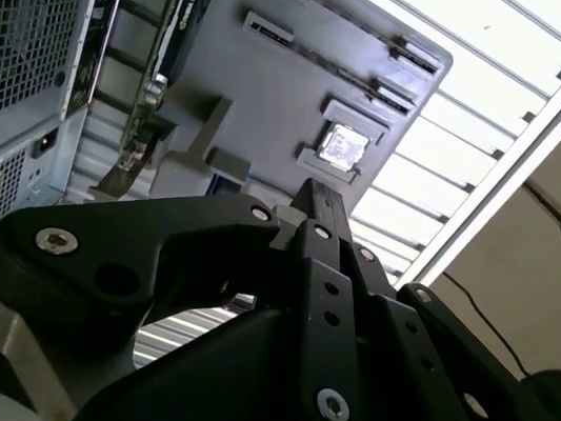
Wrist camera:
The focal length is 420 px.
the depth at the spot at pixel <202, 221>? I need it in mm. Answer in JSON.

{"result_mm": 96}

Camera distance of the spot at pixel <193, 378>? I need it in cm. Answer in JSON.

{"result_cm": 6.4}

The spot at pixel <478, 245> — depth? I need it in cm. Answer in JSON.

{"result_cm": 136.0}

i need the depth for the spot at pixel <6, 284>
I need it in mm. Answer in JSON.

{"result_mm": 67}

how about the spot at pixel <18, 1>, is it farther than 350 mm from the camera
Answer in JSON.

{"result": false}

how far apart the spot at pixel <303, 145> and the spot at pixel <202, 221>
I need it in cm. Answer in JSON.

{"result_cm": 27.9}

